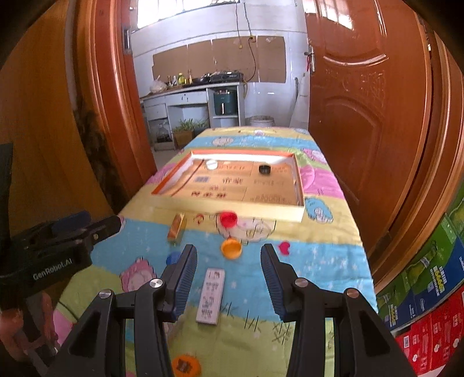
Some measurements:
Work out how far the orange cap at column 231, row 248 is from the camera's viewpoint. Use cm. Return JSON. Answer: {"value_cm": 25.8}
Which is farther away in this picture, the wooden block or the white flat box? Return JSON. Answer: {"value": "wooden block"}
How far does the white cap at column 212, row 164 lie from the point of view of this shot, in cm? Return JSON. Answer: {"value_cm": 46.6}
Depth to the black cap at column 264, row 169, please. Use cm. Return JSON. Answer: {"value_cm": 42.3}
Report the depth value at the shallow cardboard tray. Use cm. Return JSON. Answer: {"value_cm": 31.2}
